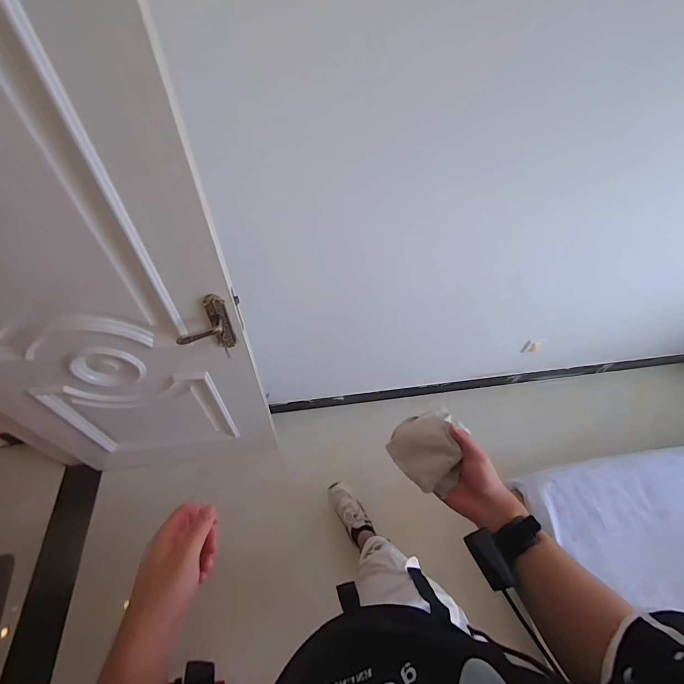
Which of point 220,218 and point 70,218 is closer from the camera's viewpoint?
point 70,218

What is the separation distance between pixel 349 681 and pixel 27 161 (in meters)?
0.92

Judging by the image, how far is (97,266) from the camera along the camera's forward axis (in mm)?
783

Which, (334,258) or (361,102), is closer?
(361,102)

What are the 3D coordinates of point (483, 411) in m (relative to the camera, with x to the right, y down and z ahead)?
(0.740, 0.362, 1.865)

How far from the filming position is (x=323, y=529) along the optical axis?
5.116ft

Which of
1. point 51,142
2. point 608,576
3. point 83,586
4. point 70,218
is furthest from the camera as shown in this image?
point 83,586

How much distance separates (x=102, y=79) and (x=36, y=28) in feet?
0.25

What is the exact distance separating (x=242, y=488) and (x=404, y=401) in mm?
886

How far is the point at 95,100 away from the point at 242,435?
117.8 centimetres

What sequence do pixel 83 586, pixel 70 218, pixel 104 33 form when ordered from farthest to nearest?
1. pixel 83 586
2. pixel 70 218
3. pixel 104 33

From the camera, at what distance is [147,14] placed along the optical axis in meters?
0.46

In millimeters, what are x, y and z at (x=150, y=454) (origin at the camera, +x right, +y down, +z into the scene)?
(-787, 464, 1467)

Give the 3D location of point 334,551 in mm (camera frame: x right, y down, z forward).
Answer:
(-35, 910, 1544)

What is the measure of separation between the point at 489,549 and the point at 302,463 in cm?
138.8

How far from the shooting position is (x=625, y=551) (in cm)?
104.5

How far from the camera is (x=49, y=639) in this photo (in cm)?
123.3

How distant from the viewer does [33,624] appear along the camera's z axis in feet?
4.10

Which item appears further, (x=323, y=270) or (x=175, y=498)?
(x=323, y=270)

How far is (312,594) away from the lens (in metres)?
1.47

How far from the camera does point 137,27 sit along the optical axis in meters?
0.46

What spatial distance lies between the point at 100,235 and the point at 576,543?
144.0 centimetres

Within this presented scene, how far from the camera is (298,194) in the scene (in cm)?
154.2
